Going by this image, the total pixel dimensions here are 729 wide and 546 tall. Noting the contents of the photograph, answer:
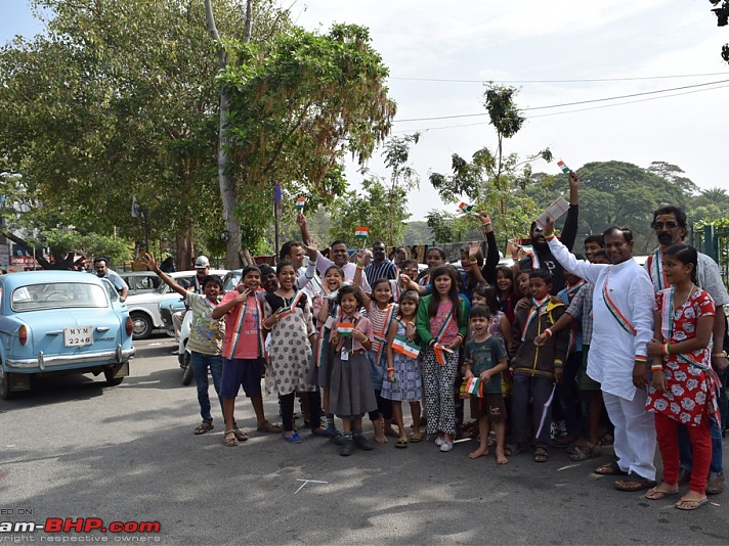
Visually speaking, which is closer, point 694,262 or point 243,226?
point 694,262

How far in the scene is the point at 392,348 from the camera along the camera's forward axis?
6.14 meters

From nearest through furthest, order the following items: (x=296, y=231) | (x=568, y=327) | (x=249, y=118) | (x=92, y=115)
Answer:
(x=568, y=327)
(x=249, y=118)
(x=92, y=115)
(x=296, y=231)

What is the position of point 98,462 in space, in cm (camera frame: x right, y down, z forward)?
(-232, 166, 593)

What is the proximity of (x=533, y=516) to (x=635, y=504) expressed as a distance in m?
0.74

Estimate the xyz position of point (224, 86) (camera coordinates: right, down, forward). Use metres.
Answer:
(-3.40, -4.55, 16.45)

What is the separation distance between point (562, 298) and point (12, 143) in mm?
20323

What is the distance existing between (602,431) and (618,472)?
3.01ft

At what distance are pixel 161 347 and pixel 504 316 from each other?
9.51 meters

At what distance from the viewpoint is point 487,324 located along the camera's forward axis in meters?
5.79

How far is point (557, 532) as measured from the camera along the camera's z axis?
4110mm

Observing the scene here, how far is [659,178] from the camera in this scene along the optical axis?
63452 millimetres

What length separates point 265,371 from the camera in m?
6.53

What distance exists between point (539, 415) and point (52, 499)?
384cm

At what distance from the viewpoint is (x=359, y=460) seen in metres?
5.76

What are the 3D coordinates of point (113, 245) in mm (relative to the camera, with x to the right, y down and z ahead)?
(-15325, -1655, 41345)

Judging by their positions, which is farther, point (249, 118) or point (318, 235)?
point (318, 235)

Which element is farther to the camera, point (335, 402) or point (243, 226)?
point (243, 226)

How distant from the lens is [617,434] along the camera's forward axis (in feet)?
16.7

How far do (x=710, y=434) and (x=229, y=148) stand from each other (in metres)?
14.2

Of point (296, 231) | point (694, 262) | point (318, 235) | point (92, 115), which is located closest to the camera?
point (694, 262)

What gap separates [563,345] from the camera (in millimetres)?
5612

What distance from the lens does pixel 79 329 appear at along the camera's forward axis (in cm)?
864
